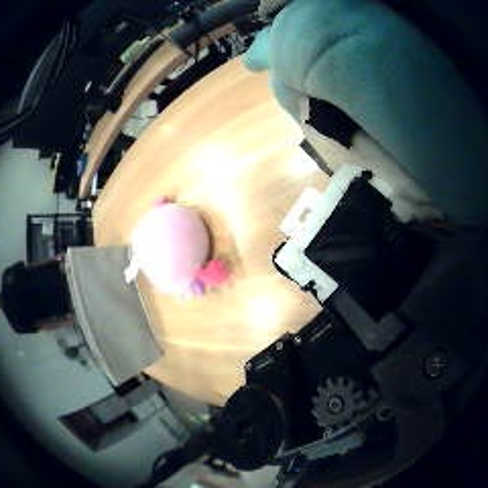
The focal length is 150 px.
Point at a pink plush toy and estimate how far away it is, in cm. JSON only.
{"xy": [171, 242], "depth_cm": 17.2}
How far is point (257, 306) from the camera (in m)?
0.21
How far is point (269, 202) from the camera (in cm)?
19.2
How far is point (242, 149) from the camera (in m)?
0.20
